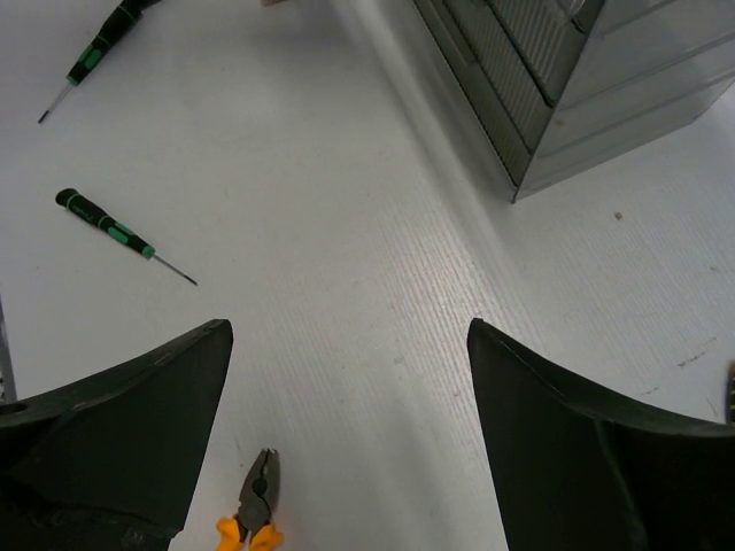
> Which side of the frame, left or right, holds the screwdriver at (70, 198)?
Left.
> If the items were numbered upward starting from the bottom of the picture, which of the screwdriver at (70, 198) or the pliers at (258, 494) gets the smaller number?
The pliers.
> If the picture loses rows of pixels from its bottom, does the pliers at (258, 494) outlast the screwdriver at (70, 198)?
No.
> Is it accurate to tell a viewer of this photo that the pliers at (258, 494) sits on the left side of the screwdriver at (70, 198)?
No.
